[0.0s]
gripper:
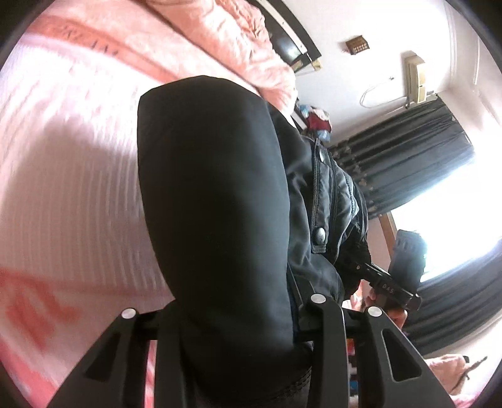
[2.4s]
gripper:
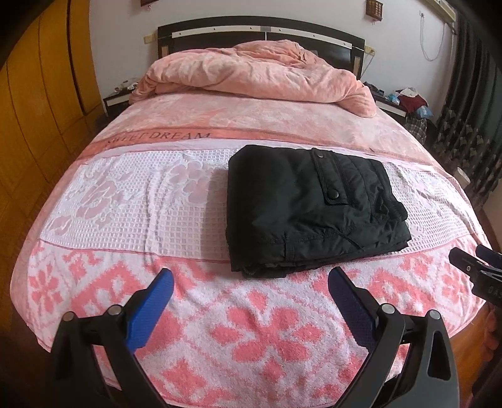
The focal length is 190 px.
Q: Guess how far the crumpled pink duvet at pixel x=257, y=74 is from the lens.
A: 28.0 in
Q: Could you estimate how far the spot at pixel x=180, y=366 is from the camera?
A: 7.1 in
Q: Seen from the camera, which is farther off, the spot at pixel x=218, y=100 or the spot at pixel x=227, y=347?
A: The spot at pixel x=218, y=100
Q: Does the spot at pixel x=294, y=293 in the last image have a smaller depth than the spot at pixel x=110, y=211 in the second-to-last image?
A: No
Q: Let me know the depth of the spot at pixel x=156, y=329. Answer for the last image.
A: 8.3 in
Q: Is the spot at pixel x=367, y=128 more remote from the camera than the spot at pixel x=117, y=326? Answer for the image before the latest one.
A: Yes
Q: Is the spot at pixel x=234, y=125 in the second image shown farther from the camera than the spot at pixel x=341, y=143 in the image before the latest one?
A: No
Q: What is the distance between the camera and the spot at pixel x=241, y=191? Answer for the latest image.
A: 11.7 in
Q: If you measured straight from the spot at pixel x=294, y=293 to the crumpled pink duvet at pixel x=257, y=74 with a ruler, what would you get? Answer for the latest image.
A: 34.2 in
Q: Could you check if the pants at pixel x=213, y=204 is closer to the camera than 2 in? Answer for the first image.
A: No
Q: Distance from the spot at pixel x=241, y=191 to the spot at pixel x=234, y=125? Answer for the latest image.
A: 15.2 in
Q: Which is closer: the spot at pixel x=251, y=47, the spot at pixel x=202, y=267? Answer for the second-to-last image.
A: The spot at pixel x=202, y=267
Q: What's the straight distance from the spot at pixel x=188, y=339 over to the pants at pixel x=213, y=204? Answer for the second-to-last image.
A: 2.5 in
